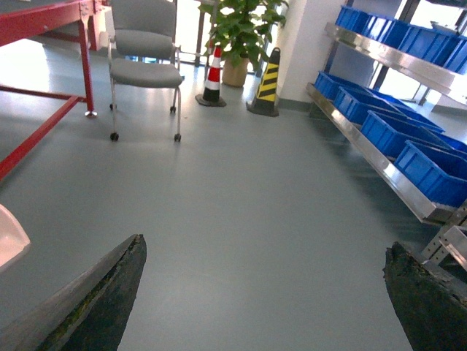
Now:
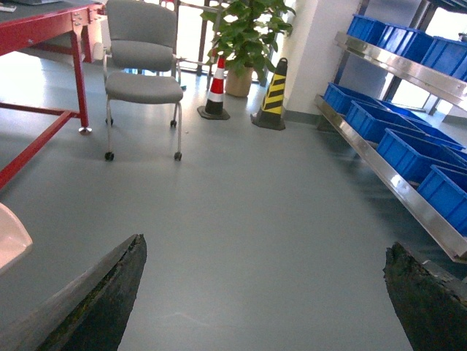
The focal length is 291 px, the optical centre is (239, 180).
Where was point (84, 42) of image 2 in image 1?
[90, 30]
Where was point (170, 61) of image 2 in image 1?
[170, 49]
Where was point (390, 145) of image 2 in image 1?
[371, 125]
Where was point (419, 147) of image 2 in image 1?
[400, 127]
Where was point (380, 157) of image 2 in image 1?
[363, 137]
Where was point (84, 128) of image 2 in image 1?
[90, 112]
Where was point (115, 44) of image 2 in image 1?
[119, 33]
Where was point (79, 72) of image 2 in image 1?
[86, 58]
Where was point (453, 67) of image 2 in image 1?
[424, 51]
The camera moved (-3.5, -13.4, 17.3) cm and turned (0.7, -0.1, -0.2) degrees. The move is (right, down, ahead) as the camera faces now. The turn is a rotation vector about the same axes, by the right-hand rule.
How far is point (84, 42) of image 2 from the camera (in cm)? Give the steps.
Same point in image 1: (90, 30)
Lens distortion: small
With the camera's turn undone = (90, 30) rotated by (-0.7, 0.1, 0.2) degrees = (92, 34)
Parallax in x = 92 - 84 = 8 px, too small to triangulate
Depth by eye ≈ 194.1 cm
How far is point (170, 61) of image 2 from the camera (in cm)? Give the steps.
Same point in image 1: (170, 49)
Lens distortion: small
With the camera's turn undone = (170, 49) rotated by (-0.7, 0.1, 0.2) degrees = (171, 53)
Parallax in y = 53 - 61 = -8 px, too small to triangulate
Depth by eye ≈ 206.9 cm
